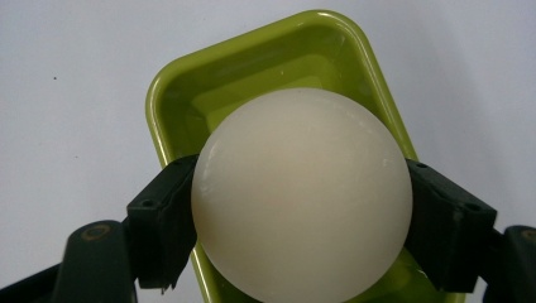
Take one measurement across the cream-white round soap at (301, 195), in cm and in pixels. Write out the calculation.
Actual size ≈ 6.1 cm
Edges: (192, 195), (411, 195)
Apparent size = 411 - 192 = 219 px
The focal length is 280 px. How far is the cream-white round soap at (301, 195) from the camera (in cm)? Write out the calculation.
Depth = focal length * actual size / apparent size = 280 * 6.1 / 219 = 7.8 cm
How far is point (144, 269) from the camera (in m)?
0.06
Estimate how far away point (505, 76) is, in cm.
13.6
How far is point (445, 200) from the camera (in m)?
0.07
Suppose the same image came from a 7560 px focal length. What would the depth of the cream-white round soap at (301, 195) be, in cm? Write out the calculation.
Depth = focal length * actual size / apparent size = 7560 * 6.1 / 219 = 210.6 cm
